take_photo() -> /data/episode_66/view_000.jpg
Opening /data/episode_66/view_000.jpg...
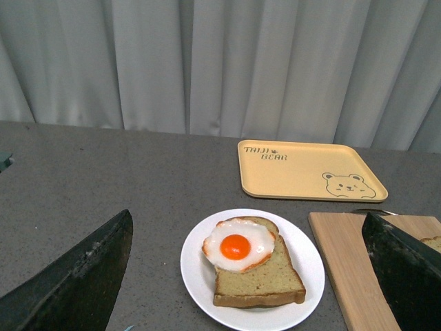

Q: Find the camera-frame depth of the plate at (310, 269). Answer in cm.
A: about 37.9 cm
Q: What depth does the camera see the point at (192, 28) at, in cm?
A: about 61.8 cm
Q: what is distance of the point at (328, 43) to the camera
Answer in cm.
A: about 61.8 cm
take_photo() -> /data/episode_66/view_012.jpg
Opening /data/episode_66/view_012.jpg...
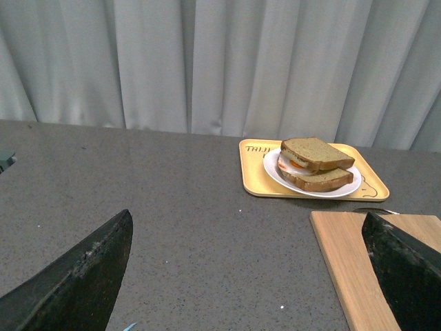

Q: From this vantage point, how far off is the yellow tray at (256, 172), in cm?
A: about 61.8 cm
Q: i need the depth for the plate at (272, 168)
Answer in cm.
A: about 58.5 cm
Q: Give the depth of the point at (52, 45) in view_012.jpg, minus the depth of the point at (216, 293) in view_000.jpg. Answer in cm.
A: 32.3 cm
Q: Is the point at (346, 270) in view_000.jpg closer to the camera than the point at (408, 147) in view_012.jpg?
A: yes
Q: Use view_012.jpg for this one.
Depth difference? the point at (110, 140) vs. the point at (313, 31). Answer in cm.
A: about 10.0 cm
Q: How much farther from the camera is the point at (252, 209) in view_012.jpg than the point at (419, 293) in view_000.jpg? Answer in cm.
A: 44.3 cm
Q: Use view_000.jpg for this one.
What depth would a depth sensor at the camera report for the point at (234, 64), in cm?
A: about 65.3 cm
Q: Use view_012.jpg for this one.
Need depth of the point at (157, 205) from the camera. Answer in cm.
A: about 51.1 cm
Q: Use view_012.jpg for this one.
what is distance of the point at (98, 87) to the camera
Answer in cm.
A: about 69.9 cm
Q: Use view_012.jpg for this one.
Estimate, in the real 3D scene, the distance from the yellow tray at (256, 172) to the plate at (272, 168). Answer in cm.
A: about 4.5 cm
